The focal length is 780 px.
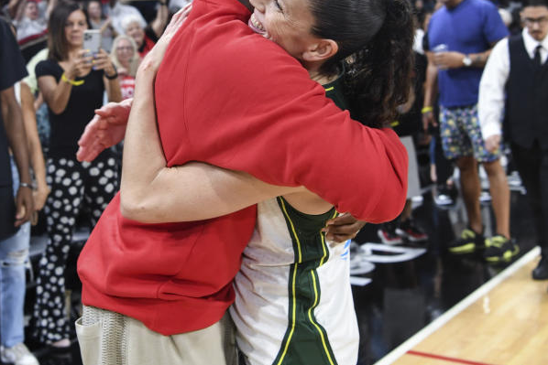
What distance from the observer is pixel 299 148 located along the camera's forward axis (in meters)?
1.21

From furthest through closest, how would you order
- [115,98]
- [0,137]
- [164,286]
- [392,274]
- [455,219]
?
[455,219] > [392,274] > [115,98] > [0,137] > [164,286]

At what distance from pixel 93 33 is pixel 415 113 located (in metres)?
2.19

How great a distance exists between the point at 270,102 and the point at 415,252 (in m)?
4.51

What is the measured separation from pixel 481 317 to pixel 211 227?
321cm

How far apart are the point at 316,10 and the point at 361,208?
34 cm

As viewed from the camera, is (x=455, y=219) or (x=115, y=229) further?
(x=455, y=219)

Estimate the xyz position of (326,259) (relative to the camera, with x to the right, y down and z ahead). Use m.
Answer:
(0.10, 0.15, 1.54)

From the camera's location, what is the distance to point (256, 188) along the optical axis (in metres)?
1.32

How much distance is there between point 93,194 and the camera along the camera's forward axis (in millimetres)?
4110

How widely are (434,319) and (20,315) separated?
2.18 meters

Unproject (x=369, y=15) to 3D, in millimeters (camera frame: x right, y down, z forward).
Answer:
(164, -288, 1336)

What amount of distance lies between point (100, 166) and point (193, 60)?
2.93 m

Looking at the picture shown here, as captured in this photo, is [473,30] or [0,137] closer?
[0,137]

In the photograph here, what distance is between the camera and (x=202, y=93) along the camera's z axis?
1270 millimetres

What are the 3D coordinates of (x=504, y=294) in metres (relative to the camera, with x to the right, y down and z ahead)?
(1.34, 0.65, 4.67)

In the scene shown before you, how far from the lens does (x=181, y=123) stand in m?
1.33

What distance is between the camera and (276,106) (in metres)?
1.21

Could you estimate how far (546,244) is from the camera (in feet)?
16.0

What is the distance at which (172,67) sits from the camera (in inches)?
52.7

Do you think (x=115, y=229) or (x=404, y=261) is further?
(x=404, y=261)

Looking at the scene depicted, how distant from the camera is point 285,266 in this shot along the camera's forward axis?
1.50 meters

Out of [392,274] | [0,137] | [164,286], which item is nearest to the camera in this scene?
[164,286]
